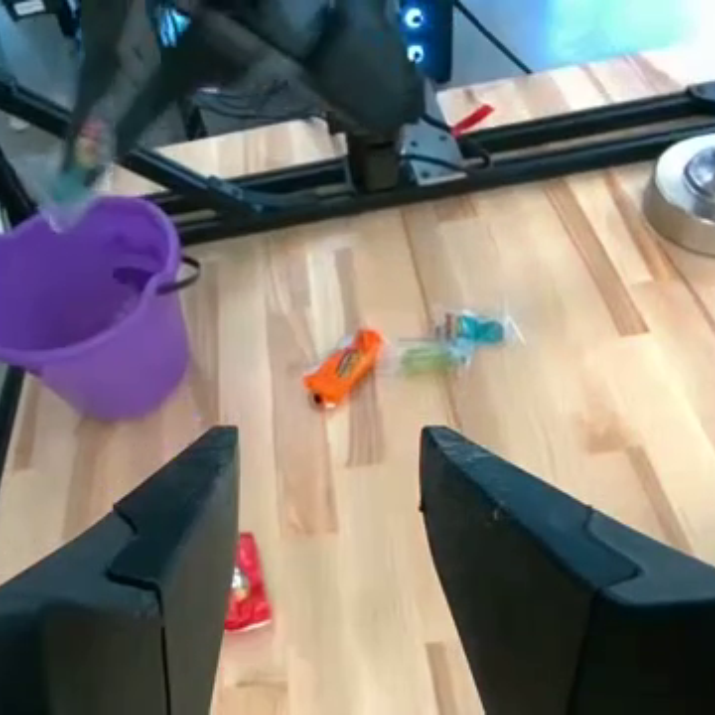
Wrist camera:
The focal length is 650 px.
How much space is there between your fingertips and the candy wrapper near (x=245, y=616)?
347 millimetres.
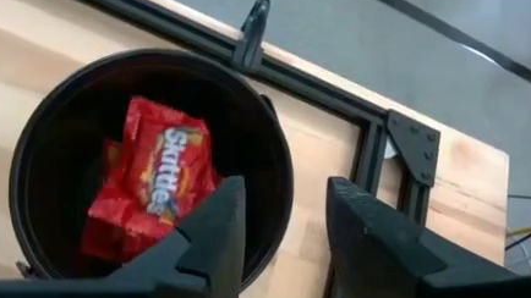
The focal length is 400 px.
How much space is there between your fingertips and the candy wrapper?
162 millimetres.
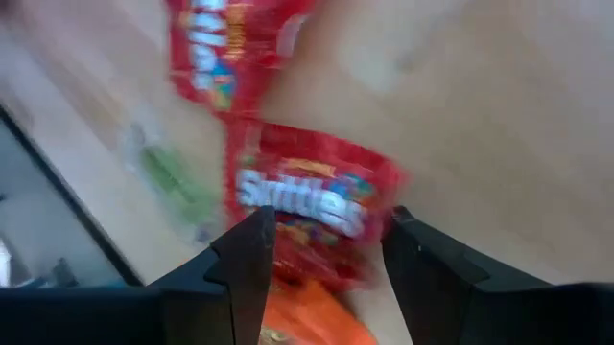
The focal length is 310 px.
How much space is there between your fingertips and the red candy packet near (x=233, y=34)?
70 millimetres.
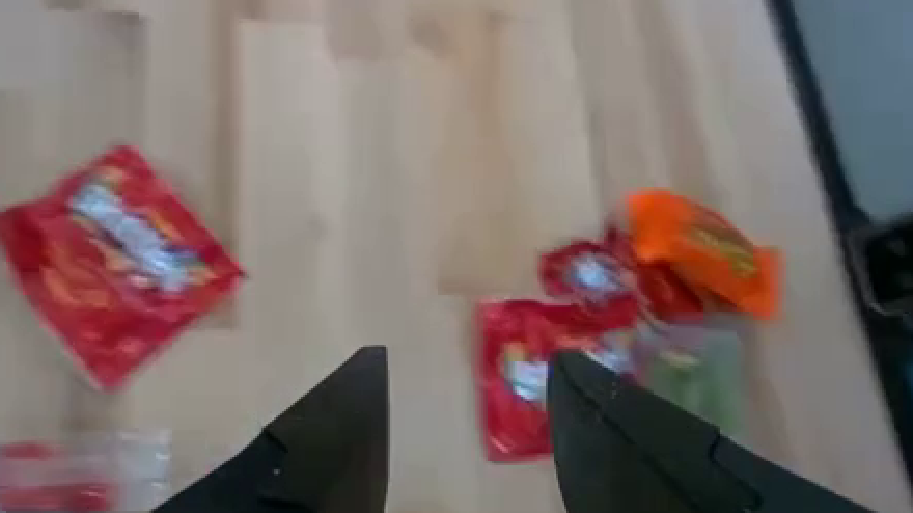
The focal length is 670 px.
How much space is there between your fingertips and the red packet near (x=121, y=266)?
208 millimetres.
